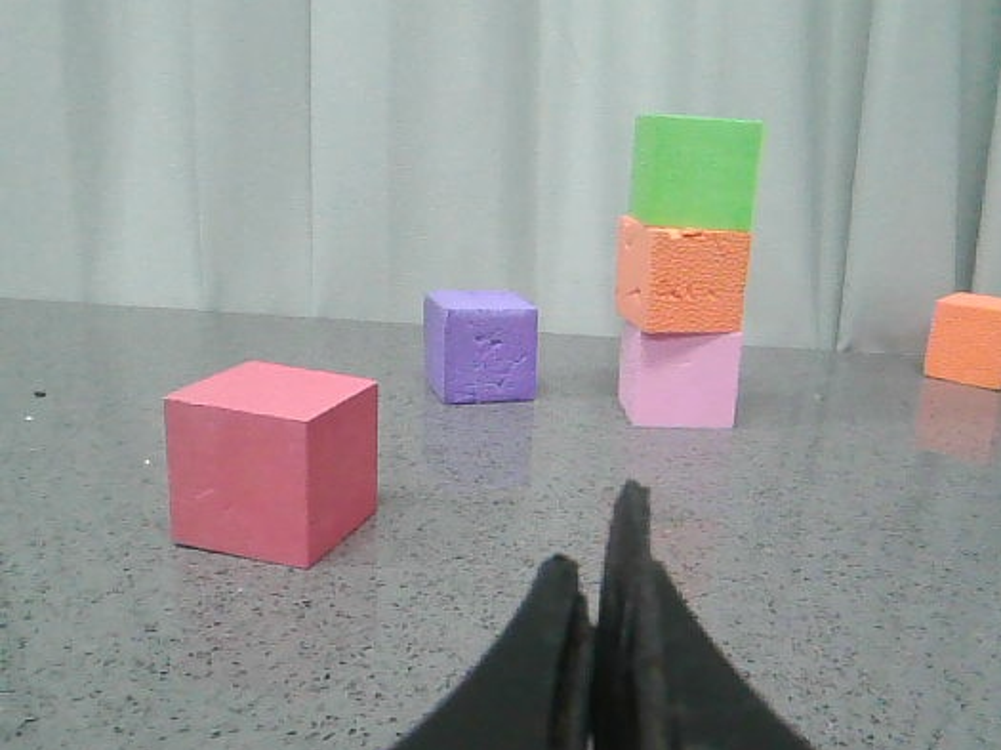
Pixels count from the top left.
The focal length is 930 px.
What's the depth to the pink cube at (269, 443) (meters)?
0.350m.
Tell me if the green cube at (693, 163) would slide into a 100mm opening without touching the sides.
Yep.
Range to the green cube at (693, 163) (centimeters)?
51.6cm.
